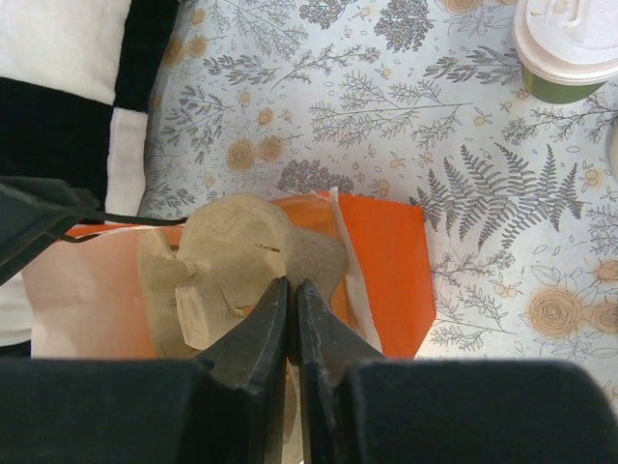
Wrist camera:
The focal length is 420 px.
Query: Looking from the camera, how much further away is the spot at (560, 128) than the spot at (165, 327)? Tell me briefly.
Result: Around 0.173 m deeper.
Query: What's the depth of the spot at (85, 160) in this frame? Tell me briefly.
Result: About 0.472 m.
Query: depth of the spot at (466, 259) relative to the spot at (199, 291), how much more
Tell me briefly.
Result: About 0.231 m further away.
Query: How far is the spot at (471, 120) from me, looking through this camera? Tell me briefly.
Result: Maybe 0.407 m.
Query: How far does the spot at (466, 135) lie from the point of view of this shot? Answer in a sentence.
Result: The spot at (466, 135) sits about 0.408 m away.
